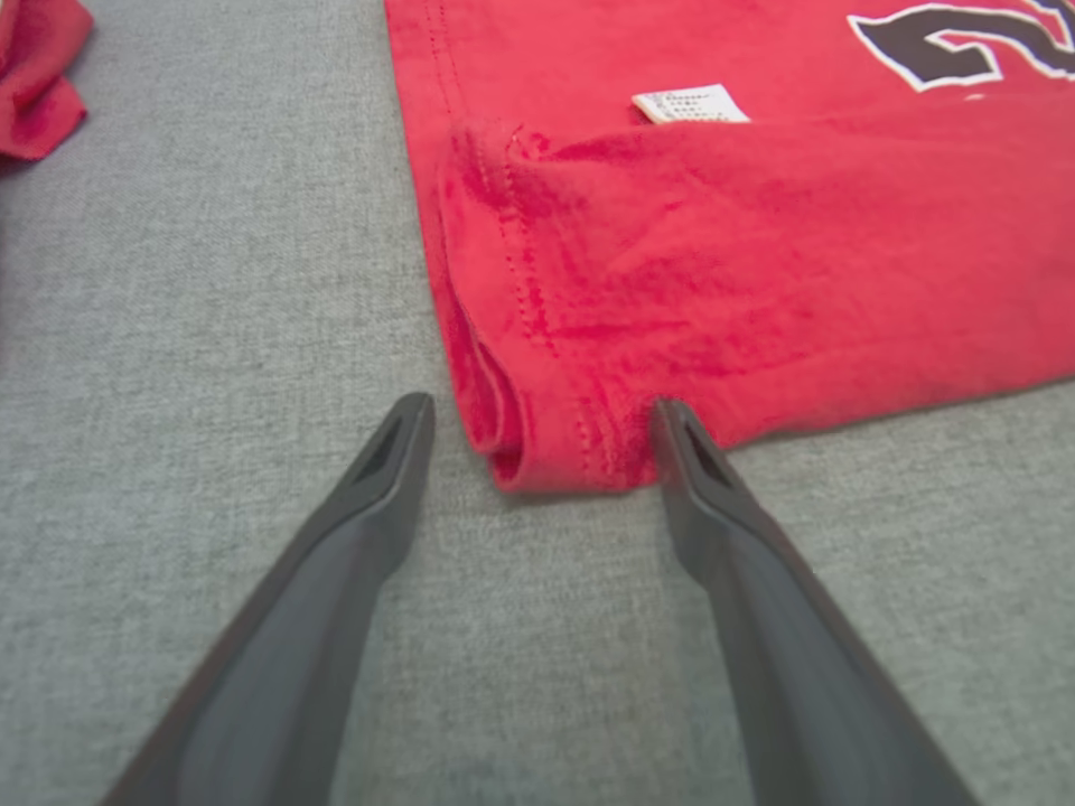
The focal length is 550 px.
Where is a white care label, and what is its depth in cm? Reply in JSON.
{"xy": [702, 102], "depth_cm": 14.5}
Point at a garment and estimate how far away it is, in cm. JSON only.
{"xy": [942, 239], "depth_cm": 11.5}
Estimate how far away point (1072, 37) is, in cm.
16.0
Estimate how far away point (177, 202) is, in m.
0.135
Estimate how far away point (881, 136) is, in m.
0.135
